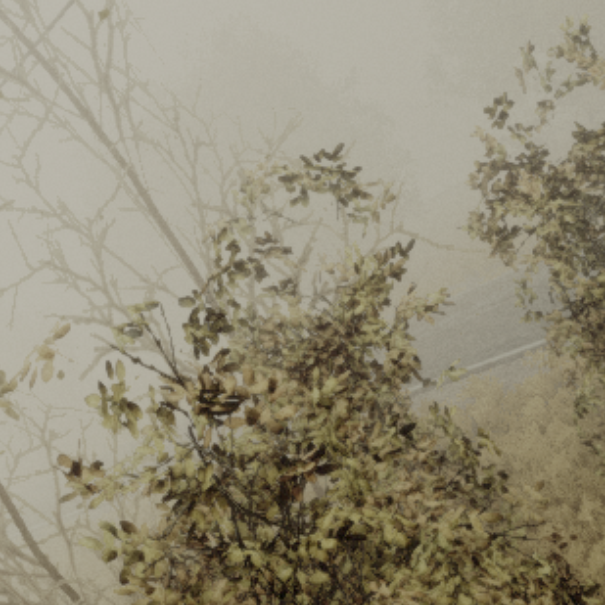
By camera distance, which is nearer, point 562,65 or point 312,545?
point 312,545

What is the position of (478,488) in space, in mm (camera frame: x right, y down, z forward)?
(1654, 1797, 6143)

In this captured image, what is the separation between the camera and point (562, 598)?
17.8 feet

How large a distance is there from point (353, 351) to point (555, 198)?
114 inches

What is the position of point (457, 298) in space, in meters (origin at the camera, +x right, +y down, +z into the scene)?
(5.14, -0.08, 22.10)

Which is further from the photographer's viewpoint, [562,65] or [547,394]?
[562,65]

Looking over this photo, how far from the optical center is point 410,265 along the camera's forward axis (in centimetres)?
3270

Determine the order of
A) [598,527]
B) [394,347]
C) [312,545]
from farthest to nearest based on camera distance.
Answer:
[598,527] → [394,347] → [312,545]

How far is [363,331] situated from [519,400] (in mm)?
8115

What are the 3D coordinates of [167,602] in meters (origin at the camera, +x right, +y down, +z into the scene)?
(-0.67, 1.46, 2.93)

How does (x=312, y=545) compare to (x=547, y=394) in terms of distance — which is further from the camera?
(x=547, y=394)

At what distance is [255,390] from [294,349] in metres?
2.60

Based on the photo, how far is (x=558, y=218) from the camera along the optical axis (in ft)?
22.4

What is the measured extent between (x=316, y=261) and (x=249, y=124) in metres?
8.59

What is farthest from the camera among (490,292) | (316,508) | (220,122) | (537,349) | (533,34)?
(220,122)

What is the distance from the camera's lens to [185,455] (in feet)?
12.5

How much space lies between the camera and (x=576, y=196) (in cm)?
751

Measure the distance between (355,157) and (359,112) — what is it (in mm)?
2745

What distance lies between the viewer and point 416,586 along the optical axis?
4474mm

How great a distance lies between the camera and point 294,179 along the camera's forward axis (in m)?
5.46
